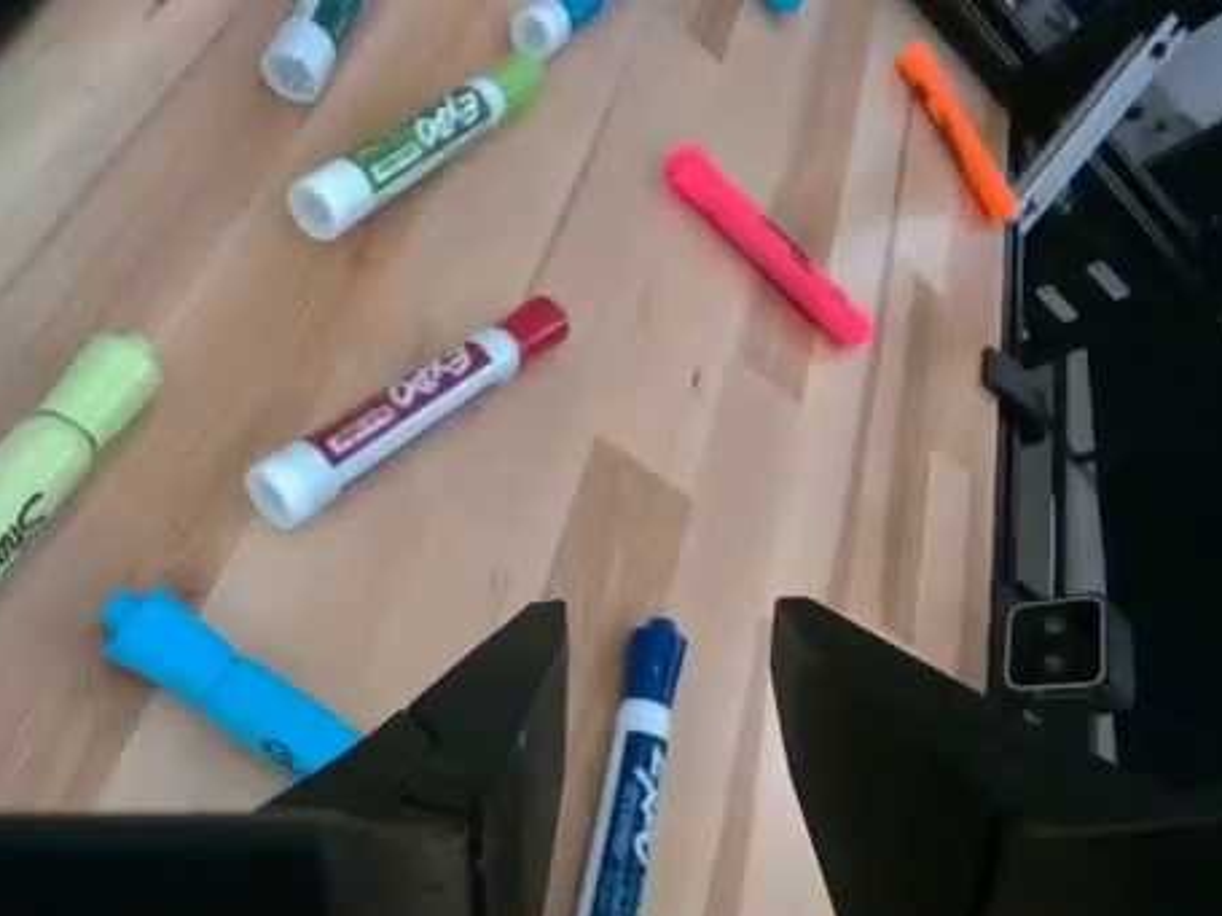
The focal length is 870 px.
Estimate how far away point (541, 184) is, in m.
0.322
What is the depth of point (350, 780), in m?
0.062
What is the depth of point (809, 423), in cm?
37.7
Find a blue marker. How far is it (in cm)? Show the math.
Pixel: (167, 646)
Opposite edges: (206, 712), (243, 656)
Apparent size = sqrt((243 - 206)^2 + (712 - 656)^2) = 67 px
Real size ≈ 1.5 cm
Distance from the camera = focal length * real size / apparent size = 870 * 1.5 / 67 = 19.5 cm
